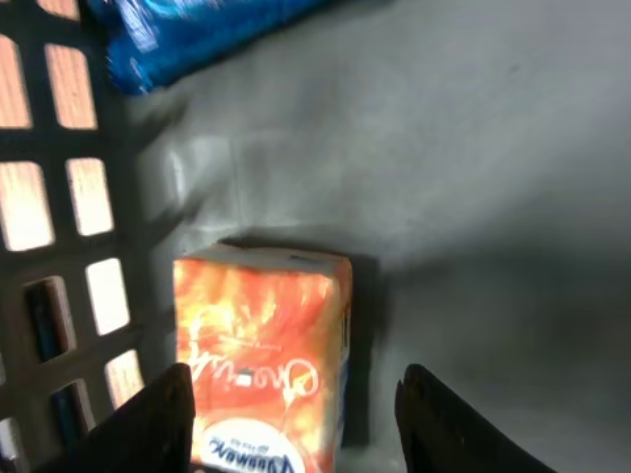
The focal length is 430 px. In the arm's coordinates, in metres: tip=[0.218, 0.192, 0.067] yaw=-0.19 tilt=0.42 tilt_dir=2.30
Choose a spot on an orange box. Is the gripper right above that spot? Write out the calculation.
Orange box: at (260, 297)
Where the gripper would land: (322, 337)
Error right in the picture ≈ -0.018 m
Error up in the picture ≈ 0.010 m
Picture right, in the arm's axes = (cos(yaw), sin(yaw)) = (cos(-0.19), sin(-0.19)) = (0.982, -0.189)
Picture up, in the arm's axes = (-sin(yaw), cos(yaw)) = (0.189, 0.982)
Move = error right × picture right + error up × picture up = -0.018 × (0.982, -0.189) + 0.010 × (0.189, 0.982) = (-0.016, 0.013) m
New position = tip + move = (0.218, 0.192) + (-0.016, 0.013) = (0.202, 0.205) m
Distance to move = √((-0.016)² + 0.013²) = 0.021 m
Lined up (within 0.02 m)? 0.021 ≥ 0.02, so no
